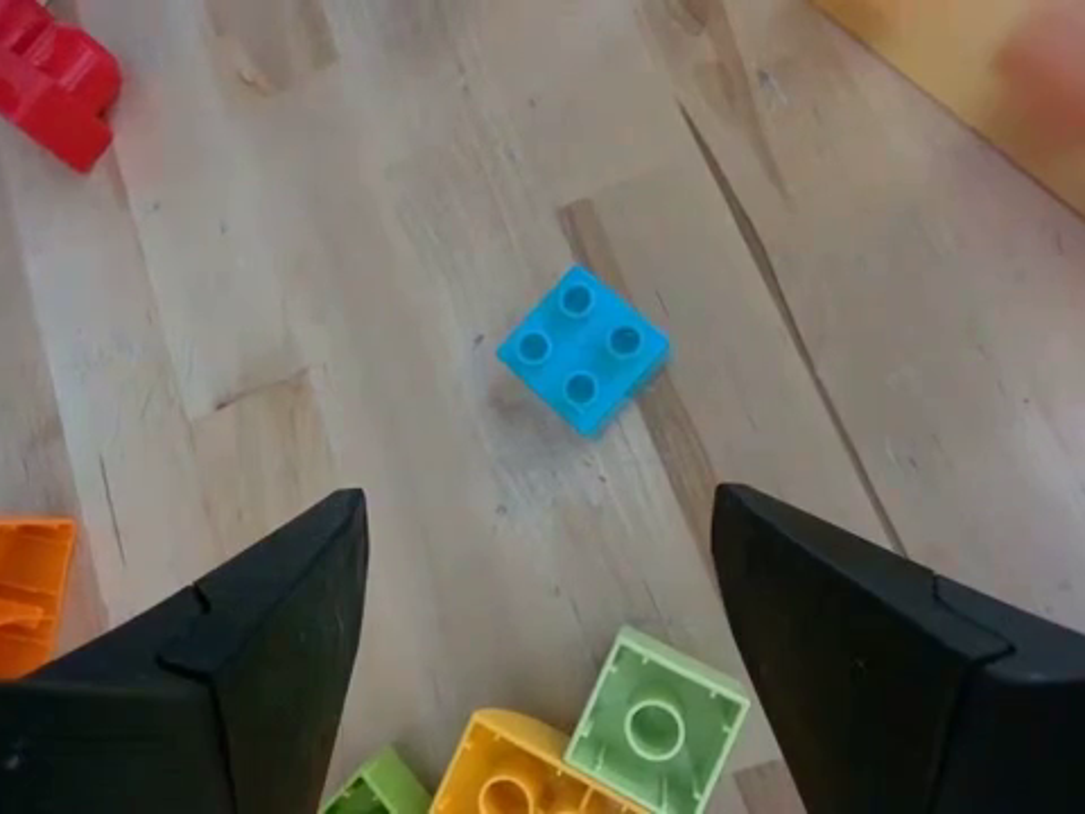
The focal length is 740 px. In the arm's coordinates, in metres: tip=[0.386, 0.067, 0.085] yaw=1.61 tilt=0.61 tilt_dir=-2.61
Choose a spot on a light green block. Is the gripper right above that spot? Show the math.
Light green block: pixel (656, 722)
Going straight down, the gripper lands at: (633, 529)
Error right in the image ~ 0.006 m
Error up in the image ~ -0.044 m
Image right, in the arm's axes = (cos(yaw), sin(yaw)) = (cos(1.61), sin(1.61)) = (-0.039, 0.999)
Image up, in the arm's axes = (-sin(yaw), cos(yaw)) = (-0.999, -0.039)
Move = error right * image right + error up * image up = 0.006 * (-0.039, 0.999) + (-0.044) * (-0.999, -0.039) = (0.044, 0.008) m
Goal = tip + move = (0.386, 0.067) + (0.044, 0.008) = (0.430, 0.075) m
Length of the move = sqrt(0.044**2 + 0.008**2) = 0.045 m
Lined up (within 0.02 m)? 0.045 >= 0.02, so no
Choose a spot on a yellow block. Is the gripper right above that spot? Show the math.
Yellow block: pixel (500, 767)
Going straight down, the gripper lands at: (633, 529)
Error right in the image ~ -0.030 m
Error up in the image ~ -0.057 m
Image right, in the arm's axes = (cos(yaw), sin(yaw)) = (cos(1.61), sin(1.61)) = (-0.039, 0.999)
Image up, in the arm's axes = (-sin(yaw), cos(yaw)) = (-0.999, -0.039)
Move = error right * image right + error up * image up = -0.030 * (-0.039, 0.999) + (-0.057) * (-0.999, -0.039) = (0.058, -0.028) m
Goal = tip + move = (0.386, 0.067) + (0.058, -0.028) = (0.444, 0.039) m
Length of the move = sqrt(0.058**2 + (-0.028)**2) = 0.064 m
Lined up (within 0.02 m)? 0.064 >= 0.02, so no
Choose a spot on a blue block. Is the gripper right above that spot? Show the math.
Blue block: pixel (582, 347)
Going straight down, the gripper lands at: (633, 529)
Error right in the image ~ -0.008 m
Error up in the image ~ 0.044 m
Image right, in the arm's axes = (cos(yaw), sin(yaw)) = (cos(1.61), sin(1.61)) = (-0.039, 0.999)
Image up, in the arm's axes = (-sin(yaw), cos(yaw)) = (-0.999, -0.039)
Move = error right * image right + error up * image up = -0.008 * (-0.039, 0.999) + 0.044 * (-0.999, -0.039) = (-0.044, -0.010) m
Goal = tip + move = (0.386, 0.067) + (-0.044, -0.010) = (0.342, 0.057) m
Length of the move = sqrt((-0.044)**2 + (-0.010)**2) = 0.045 m
Lined up (within 0.02 m)? 0.045 >= 0.02, so no
